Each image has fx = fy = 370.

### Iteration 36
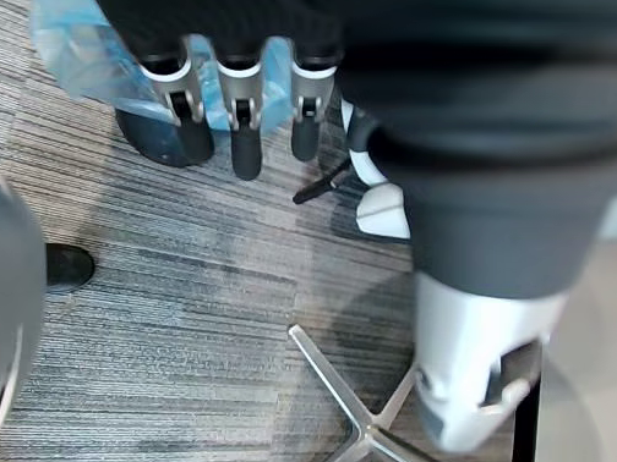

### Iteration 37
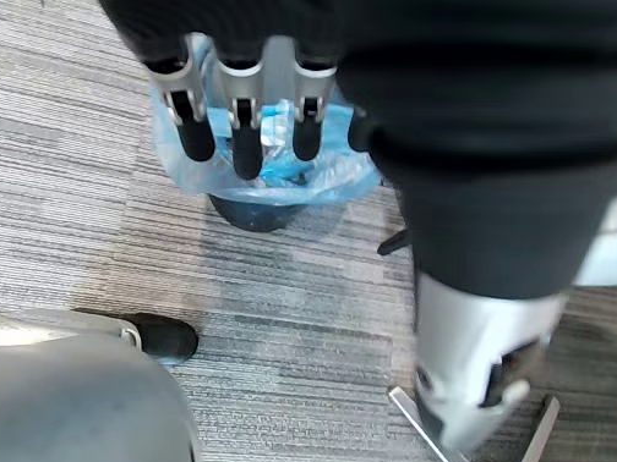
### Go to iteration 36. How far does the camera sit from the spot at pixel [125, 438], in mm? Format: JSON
{"answer_mm": 506}

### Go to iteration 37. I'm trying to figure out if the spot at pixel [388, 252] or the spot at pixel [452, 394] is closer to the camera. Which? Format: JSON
{"answer": "spot at pixel [452, 394]"}

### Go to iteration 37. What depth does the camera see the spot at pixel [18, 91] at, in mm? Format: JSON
{"answer_mm": 536}

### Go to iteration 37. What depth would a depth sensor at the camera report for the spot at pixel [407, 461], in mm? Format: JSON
{"answer_mm": 591}

